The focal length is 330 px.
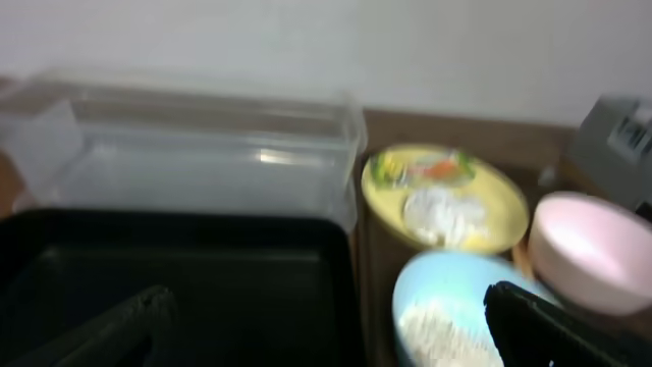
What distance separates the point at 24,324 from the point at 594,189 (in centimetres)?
64.2

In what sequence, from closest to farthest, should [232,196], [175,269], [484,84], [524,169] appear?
[175,269] < [232,196] < [524,169] < [484,84]

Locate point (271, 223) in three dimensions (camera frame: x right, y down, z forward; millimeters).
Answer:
(-51, 35, 298)

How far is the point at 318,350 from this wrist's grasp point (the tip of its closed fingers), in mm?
168

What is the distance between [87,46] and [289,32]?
0.331 metres

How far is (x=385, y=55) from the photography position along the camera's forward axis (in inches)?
22.01

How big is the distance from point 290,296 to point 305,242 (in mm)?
53

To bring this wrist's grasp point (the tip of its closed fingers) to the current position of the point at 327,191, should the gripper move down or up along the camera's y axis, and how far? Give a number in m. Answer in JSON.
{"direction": "up", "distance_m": 0.027}

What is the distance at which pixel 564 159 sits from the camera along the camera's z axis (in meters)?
0.528

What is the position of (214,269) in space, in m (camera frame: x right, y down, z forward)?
(-0.098, 0.073, 0.284)

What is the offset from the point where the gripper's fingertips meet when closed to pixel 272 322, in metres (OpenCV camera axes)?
(-0.042, 0.071, 0.156)

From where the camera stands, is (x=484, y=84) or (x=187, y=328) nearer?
(x=187, y=328)

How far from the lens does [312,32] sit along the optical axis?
53.4cm

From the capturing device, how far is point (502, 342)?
0.088 metres

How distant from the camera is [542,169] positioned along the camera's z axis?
48.4 cm

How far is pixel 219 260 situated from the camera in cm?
29.3

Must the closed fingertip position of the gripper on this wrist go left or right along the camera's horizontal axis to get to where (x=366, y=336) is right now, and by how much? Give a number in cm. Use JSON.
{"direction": "right", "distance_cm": 2.9}

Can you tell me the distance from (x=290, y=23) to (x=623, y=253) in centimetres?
52.0

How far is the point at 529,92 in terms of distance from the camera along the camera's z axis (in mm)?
607

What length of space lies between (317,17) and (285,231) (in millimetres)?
378

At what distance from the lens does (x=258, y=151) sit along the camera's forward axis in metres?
0.314

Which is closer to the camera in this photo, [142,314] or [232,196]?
[142,314]

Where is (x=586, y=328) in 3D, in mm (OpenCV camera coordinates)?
(51, 28, 65)

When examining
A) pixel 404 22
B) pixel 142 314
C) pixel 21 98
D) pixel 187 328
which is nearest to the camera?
pixel 142 314

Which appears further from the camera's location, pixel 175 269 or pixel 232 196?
pixel 232 196

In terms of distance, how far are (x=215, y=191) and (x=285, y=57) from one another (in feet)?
1.039

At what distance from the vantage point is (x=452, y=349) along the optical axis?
9.75 inches
